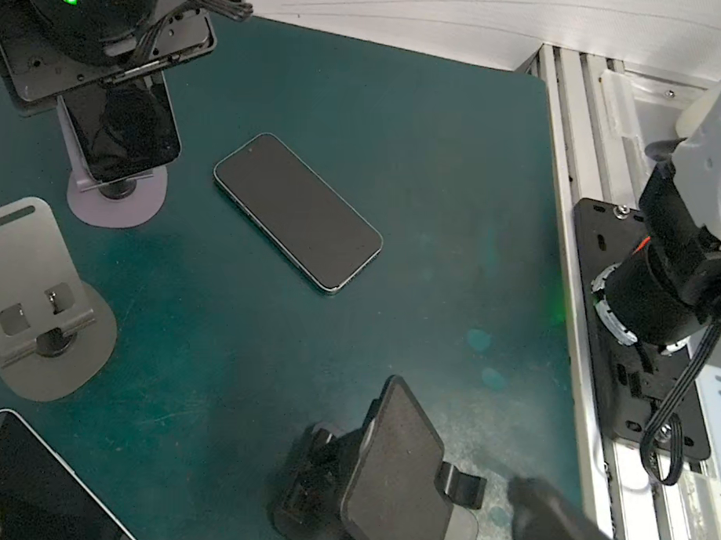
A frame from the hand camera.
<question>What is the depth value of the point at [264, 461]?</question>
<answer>35.1 cm</answer>
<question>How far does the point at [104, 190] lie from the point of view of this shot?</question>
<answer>40.1 cm</answer>
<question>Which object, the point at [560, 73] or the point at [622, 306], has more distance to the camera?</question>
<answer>The point at [560, 73]</answer>
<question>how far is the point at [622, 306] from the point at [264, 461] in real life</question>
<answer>28.3 cm</answer>
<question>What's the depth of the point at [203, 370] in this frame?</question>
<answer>36.6 cm</answer>
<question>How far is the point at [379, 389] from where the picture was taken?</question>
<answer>39.5 cm</answer>
